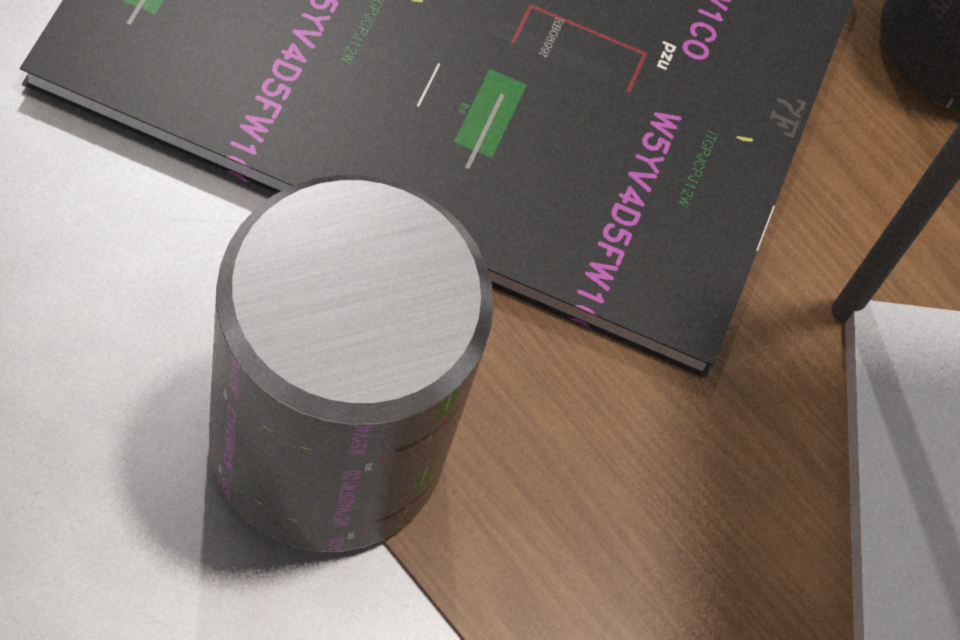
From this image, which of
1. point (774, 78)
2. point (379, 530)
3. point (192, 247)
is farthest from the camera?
point (774, 78)

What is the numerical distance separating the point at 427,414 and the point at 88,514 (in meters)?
0.138

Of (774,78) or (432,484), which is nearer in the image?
(432,484)

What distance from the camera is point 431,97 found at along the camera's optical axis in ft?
2.152

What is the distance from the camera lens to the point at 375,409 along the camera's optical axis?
496 millimetres

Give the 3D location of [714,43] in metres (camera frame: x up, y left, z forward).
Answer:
(0.098, -0.083, 0.683)

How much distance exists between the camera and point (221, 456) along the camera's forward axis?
0.570 meters

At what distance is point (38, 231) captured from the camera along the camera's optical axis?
627 mm

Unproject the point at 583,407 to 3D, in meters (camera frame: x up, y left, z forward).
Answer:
(-0.028, -0.034, 0.626)

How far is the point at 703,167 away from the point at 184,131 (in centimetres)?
17.6

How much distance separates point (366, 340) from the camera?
0.503 meters

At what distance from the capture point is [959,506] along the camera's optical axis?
619 millimetres

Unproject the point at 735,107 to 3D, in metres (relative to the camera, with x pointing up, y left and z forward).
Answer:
(0.074, -0.089, 0.672)

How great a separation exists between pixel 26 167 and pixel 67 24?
5.1 cm

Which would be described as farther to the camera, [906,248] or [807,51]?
[807,51]

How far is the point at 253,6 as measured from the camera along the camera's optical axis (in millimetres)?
661

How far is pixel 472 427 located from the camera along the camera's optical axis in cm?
61.7

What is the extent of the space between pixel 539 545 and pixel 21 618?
159 mm

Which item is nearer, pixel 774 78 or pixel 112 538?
pixel 112 538

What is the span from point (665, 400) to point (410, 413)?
6.03 inches

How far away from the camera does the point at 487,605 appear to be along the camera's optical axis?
59.2 cm

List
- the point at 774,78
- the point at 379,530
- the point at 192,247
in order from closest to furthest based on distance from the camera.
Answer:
the point at 379,530
the point at 192,247
the point at 774,78

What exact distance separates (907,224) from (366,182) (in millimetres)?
177
